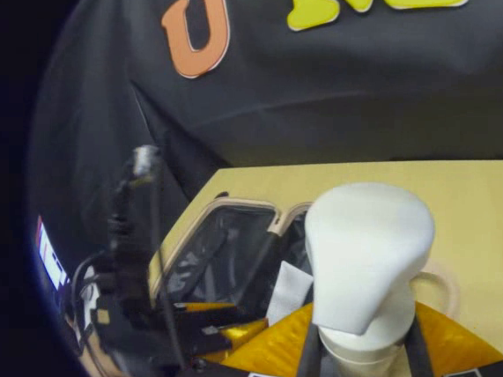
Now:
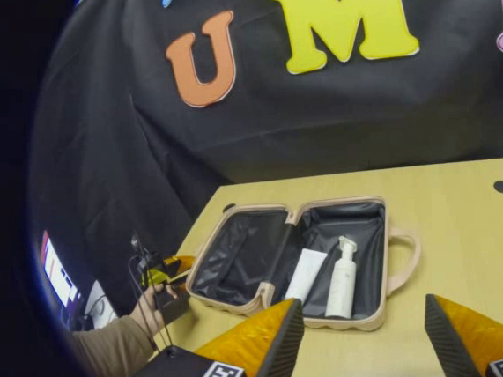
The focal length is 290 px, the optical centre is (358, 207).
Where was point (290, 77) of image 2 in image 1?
[292, 36]
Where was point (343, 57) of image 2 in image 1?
[362, 6]
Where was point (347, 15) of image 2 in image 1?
out of view
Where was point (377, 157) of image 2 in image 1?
[405, 143]
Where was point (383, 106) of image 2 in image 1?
[416, 74]
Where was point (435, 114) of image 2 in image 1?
[485, 91]
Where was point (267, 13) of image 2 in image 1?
out of view
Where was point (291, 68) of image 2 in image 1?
[293, 23]
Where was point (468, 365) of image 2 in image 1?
on the gripper
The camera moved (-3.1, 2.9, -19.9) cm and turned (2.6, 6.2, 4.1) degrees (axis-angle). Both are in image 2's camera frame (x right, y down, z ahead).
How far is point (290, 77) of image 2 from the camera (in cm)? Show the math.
Same point in image 1: (292, 36)
Lens distortion: too large to triangulate
Depth by eye ≈ 70.3 cm
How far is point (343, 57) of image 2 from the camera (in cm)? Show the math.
Same point in image 1: (362, 6)
Lens distortion: too large to triangulate
Depth by eye ≈ 64.9 cm
